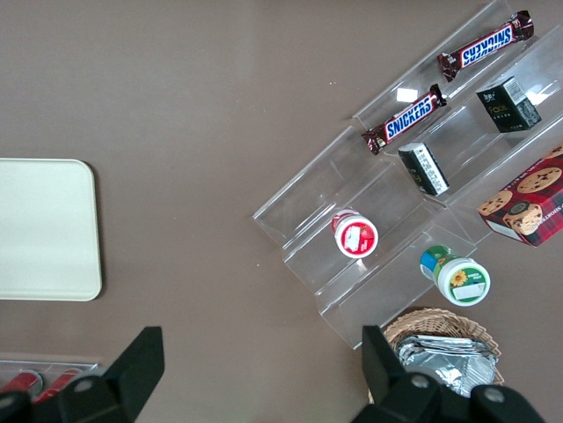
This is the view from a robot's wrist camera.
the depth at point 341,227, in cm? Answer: 41.2 cm
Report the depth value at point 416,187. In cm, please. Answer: 58.9 cm
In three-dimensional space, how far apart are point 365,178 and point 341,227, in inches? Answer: 8.4 in
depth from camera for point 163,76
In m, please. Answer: 0.582 m
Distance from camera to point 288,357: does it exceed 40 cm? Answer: yep
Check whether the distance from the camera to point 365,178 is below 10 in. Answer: nope
